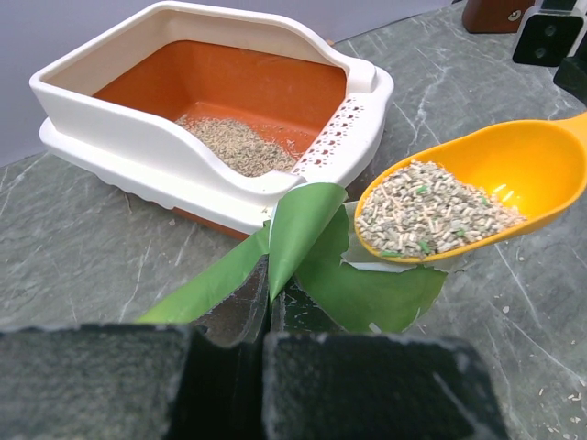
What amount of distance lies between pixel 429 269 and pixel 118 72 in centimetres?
48.4

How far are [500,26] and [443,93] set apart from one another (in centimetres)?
24.3

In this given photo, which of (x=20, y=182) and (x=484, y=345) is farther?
(x=20, y=182)

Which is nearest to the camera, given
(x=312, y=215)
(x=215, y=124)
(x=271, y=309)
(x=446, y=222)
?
(x=271, y=309)

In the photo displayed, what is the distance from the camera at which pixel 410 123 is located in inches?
21.54

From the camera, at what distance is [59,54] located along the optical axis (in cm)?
53.6

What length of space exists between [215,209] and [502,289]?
11.87 inches

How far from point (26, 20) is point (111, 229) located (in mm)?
317

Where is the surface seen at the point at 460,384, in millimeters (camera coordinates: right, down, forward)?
(15, 14, 31)

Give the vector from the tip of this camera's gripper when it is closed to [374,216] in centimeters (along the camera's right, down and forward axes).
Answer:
(4.5, -2.0, 2.2)

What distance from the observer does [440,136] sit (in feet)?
1.714

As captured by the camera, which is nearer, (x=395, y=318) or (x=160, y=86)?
(x=395, y=318)

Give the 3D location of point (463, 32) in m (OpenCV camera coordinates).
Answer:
(0.340, -0.377, 0.706)

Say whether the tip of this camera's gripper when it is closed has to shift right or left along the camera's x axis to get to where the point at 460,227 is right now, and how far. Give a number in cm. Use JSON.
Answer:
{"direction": "right", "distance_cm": 8.2}

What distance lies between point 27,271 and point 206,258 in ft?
0.753

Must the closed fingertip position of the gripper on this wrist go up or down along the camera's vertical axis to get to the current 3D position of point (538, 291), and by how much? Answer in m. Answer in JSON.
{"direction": "down", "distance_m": 0.053}

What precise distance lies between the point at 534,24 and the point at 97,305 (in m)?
0.508

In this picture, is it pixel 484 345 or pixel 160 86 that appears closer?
pixel 484 345

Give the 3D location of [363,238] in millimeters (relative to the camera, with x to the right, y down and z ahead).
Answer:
(33, 8, 168)

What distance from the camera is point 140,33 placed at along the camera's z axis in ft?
1.604

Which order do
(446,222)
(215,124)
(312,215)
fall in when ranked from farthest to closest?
(215,124) > (446,222) > (312,215)

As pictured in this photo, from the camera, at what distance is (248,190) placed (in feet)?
1.043

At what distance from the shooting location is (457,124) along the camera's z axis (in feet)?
1.754

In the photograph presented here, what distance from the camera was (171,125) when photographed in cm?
32.5

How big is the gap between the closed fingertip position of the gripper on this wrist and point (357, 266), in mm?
43

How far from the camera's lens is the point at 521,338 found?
337mm

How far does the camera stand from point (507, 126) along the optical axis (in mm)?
189
